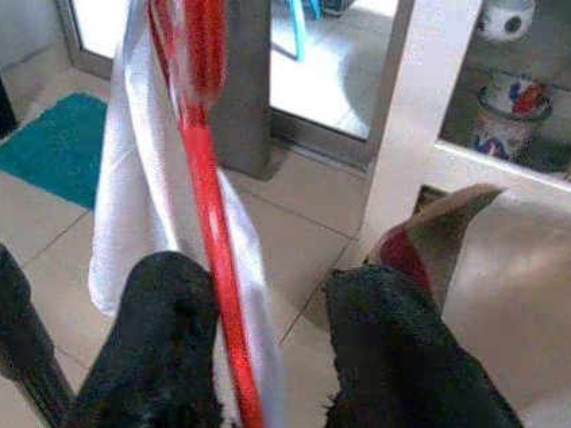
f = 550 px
Which of the point at (x=262, y=313) and the point at (x=366, y=286) is the camera farther from?
[a] the point at (x=262, y=313)
[b] the point at (x=366, y=286)
Answer: [a]
Which of the point at (x=24, y=282) and the point at (x=255, y=124) is the camera farther from?
[a] the point at (x=24, y=282)
[b] the point at (x=255, y=124)
Answer: [b]
Which of the point at (x=243, y=338) and the point at (x=440, y=132) is the camera farther from?
[a] the point at (x=243, y=338)
[b] the point at (x=440, y=132)
Answer: [b]
Please report the distance between the lens and the point at (x=172, y=377).
[a] 0.100 m
[b] 0.065 m
Answer: [b]
In three-dimensional space, how far apart are the point at (x=172, y=377) and the point at (x=255, y=124)?
[a] 1.064 m
[b] 1.828 m
[c] 0.619 m
Answer: [a]
